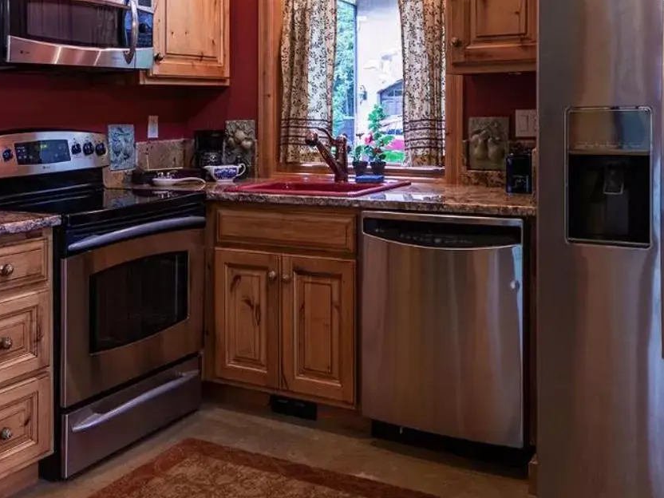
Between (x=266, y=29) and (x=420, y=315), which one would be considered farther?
(x=266, y=29)

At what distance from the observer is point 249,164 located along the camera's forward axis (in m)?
4.08

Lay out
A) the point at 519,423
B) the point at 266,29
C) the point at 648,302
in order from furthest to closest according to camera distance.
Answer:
the point at 266,29 → the point at 519,423 → the point at 648,302

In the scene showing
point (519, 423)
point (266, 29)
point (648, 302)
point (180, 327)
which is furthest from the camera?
point (266, 29)

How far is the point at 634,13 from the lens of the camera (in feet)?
6.99

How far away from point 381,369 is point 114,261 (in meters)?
1.04

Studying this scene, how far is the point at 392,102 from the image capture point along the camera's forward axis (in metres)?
3.82

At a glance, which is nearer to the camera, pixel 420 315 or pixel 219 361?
pixel 420 315

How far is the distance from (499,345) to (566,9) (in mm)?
1129

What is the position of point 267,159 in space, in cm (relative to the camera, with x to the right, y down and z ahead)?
(-32, -45, 403)

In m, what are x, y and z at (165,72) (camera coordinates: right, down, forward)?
(-0.75, -0.80, 3.61)

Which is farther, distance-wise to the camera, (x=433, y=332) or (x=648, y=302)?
(x=433, y=332)

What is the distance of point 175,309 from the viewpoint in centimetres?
324

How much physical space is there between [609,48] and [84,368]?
1944 mm

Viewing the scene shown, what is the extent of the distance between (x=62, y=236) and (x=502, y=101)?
1.85 meters

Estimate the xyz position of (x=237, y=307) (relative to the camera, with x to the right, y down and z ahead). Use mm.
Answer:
(-391, 235, 3353)

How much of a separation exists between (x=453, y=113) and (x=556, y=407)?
1.51m

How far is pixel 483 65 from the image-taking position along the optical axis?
3011 millimetres

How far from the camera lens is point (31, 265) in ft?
8.38

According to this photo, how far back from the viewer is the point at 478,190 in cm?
329

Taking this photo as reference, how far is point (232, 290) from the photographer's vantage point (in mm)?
3351

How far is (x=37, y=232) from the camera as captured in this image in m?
2.57

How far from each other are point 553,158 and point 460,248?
1.93ft
